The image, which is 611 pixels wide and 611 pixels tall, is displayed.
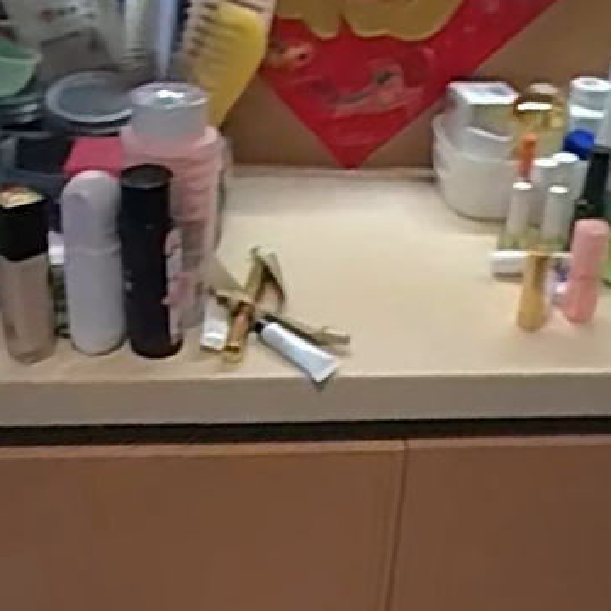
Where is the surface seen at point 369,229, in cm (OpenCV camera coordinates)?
(6.0, -7.1, 93.2)

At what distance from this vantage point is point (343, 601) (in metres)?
1.048

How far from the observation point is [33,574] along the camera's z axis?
3.273 feet

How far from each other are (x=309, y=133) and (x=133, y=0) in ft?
0.746

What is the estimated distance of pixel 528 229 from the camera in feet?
2.949

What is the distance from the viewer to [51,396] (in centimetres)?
71.0

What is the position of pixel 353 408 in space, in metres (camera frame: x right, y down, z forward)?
(0.036, 0.075, 0.736)

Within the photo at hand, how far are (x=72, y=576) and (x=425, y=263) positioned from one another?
0.468 meters

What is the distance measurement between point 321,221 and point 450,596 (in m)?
0.398

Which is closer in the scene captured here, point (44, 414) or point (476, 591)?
point (44, 414)

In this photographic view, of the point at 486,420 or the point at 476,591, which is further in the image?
the point at 476,591

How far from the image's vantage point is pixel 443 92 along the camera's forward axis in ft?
3.327

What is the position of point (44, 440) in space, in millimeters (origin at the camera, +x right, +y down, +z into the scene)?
(-180, 94, 728)

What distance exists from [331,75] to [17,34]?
293 mm

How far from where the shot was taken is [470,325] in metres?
0.784

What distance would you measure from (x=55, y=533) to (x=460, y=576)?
1.274ft

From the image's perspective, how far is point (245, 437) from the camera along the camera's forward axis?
0.755 meters

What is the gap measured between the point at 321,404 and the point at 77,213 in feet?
0.710

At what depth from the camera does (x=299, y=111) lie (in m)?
1.022

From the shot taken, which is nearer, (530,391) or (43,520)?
(530,391)

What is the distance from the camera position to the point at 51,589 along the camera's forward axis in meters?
1.012
